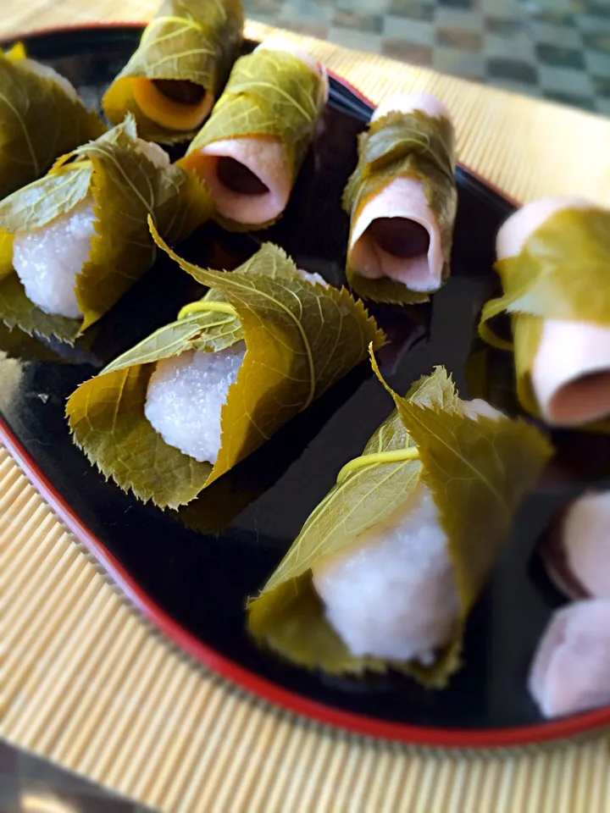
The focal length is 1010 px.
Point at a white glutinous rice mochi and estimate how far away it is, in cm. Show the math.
Pixel: (396, 579)
Edge pixels: (361, 655), (478, 399)
Apparent size = √((478 - 361)² + (655 - 399)²) = 281 px
Physical size ≈ 5.4 cm
Depth = focal length × physical size / apparent size = 1010 × 5.4 / 281 = 19.4 cm
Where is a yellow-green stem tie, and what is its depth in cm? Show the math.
Pixel: (378, 459)
Edge pixels: (337, 474), (418, 450)
Apparent size = √((418 - 337)² + (474 - 450)²) = 84 px
Physical size ≈ 1.8 cm
Depth = focal length × physical size / apparent size = 1010 × 1.8 / 84 = 21.6 cm
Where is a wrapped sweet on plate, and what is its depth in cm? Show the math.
Pixel: (403, 539)
Edge pixels: (309, 666), (497, 412)
Apparent size = √((497 - 309)² + (666 - 412)²) = 316 px
Physical size ≈ 6.1 cm
Depth = focal length × physical size / apparent size = 1010 × 6.1 / 316 = 19.5 cm
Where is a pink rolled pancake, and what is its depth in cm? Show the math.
Pixel: (401, 219)
Edge pixels: (396, 280), (411, 94)
Apparent size = √((411 - 396)² + (280 - 94)²) = 187 px
Physical size ≈ 4.9 cm
Depth = focal length × physical size / apparent size = 1010 × 4.9 / 187 = 26.5 cm
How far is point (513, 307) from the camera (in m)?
0.238
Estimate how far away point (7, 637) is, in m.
0.200
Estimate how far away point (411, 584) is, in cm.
19.1
